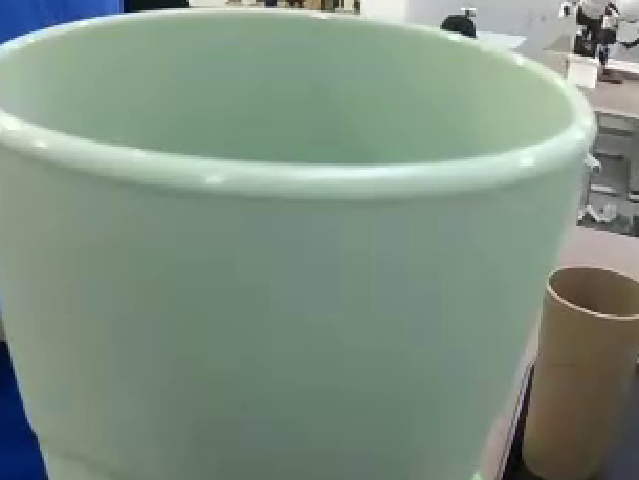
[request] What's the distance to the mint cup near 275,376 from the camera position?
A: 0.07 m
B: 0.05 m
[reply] A
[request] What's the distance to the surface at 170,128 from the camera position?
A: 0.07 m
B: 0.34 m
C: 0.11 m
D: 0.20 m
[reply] C
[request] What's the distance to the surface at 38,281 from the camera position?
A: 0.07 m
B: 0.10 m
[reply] A
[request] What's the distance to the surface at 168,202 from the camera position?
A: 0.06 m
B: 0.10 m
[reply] A
